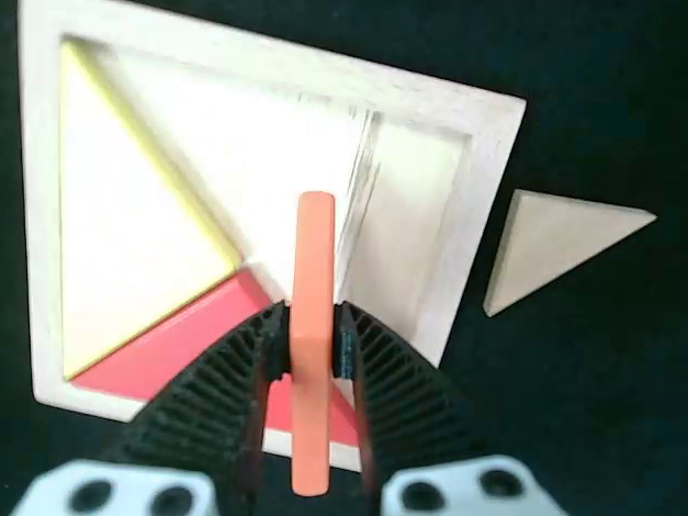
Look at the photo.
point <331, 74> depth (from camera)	11.6 cm
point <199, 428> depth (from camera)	8.6 cm
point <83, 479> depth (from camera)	7.3 cm
